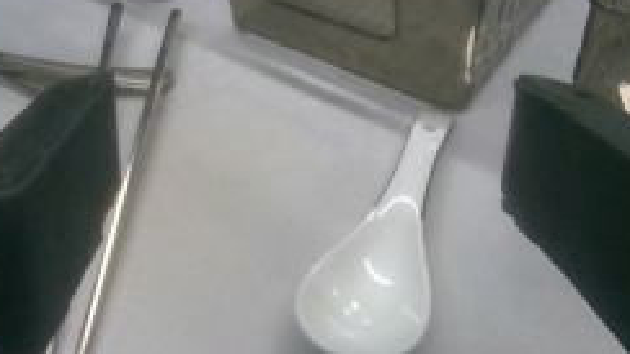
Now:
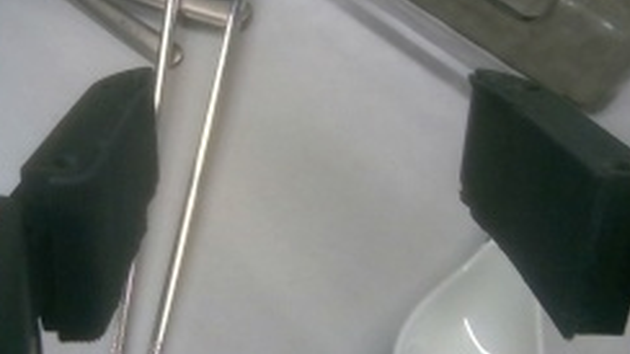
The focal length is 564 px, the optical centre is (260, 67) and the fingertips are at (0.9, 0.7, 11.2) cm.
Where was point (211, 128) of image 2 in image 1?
[133, 170]
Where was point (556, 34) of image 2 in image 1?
[409, 47]
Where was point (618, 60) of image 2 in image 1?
[458, 59]
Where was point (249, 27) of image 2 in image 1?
[170, 90]
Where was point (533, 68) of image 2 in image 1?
[407, 84]
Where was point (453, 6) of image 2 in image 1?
[334, 47]
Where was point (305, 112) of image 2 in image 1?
[220, 144]
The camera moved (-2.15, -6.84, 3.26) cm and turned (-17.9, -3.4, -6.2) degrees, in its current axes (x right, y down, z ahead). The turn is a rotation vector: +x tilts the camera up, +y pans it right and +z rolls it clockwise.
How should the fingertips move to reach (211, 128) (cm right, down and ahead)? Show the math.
Match in image 1: (133, 170)
Lens distortion: small
Corrected for the turn = (133, 170) rotated by (17.9, 3.4, 6.2) degrees = (168, -20)
Disparity in y = -20 - 128 = -148 px
Pixels from centre = -20 - 67 = -87 px
Depth = (focal length × move down - pixels from centre × move ahead) / disparity = (564 × (-6.84) - (-87) × 3.26) / (-148) = (-3857.76 - (-283.62)) / (-148) = -3574.14 / (-148) = 24.1 cm
Right of the camera = (x - centre x) × depth / focal length = (211 - 260) × 24.1 / 564 = -2.1 cm
Down from the camera = (y - centre y) × depth / focal length = (128 - 67) × 24.1 / 564 = 2.6 cm
Offset = (right, down, depth) - fingertips = (-2.1, 2.6, 24.1) - (0.9, 0.7, 11.2) = (-3.0, 1.9, 12.9) cm
Between the fingers? no
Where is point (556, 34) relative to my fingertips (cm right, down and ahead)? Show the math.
Match in image 1: (409, 47)
Lens distortion: small
Corrected for the turn = (409, 47) rotated by (17.9, 3.4, 6.2) degrees = (467, -119)
Disparity in y = -119 - 34 = -153 px
Pixels from centre = -119 - 67 = -186 px
Depth = (focal length × move down - pixels from centre × move ahead) / disparity = (564 × (-6.84) - (-186) × 3.26) / (-153) = (-3857.76 - (-606.36)) / (-153) = -3251.4 / (-153) = 21.3 cm
Right of the camera = (x - centre x) × depth / focal length = (556 - 260) × 21.3 / 564 = 11.2 cm
Down from the camera = (y - centre y) × depth / focal length = (34 - 67) × 21.3 / 564 = -1.2 cm
Offset = (right, down, depth) - fingertips = (11.2, -1.2, 21.3) - (0.9, 0.7, 11.2) = (10.3, -1.9, 10.1) cm
Between the fingers? no
